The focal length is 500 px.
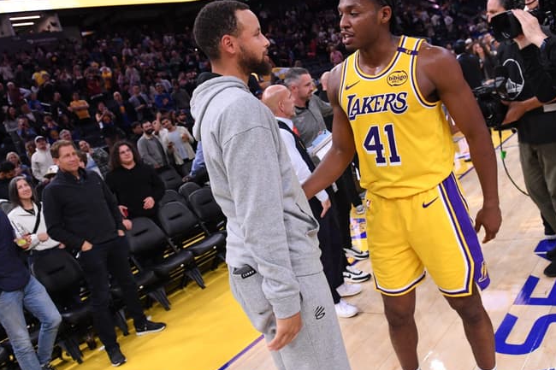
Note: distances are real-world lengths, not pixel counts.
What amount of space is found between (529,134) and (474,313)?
5.23 feet

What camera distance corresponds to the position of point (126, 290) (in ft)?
13.9

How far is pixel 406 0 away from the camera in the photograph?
79.0 ft

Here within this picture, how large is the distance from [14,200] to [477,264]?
386cm

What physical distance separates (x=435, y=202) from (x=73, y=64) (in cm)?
1576

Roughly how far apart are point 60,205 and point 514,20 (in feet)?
10.9

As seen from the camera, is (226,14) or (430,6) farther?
(430,6)

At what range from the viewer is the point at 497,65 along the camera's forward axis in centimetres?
313

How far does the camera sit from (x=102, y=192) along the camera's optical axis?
13.5ft

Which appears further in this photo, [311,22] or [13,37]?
[311,22]

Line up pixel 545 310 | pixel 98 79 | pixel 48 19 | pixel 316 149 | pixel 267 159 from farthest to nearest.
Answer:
pixel 48 19 → pixel 98 79 → pixel 316 149 → pixel 545 310 → pixel 267 159

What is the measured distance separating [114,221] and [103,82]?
11.0 m

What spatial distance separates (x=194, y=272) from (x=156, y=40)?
656 inches

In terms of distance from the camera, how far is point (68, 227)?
3.96 metres

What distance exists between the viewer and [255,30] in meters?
1.65

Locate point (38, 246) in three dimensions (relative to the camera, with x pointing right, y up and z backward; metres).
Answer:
(-2.00, -0.51, -4.30)

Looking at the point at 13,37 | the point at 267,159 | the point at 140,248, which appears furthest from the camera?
the point at 13,37

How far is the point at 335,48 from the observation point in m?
18.5

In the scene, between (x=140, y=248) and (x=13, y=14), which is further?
(x=13, y=14)

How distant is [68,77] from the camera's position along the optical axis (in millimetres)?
13320

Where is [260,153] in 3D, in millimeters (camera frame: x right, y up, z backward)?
(-50, 91, -1451)

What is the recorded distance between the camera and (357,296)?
12.7 feet

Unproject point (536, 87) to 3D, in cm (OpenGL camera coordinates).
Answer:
(138, 52, -263)
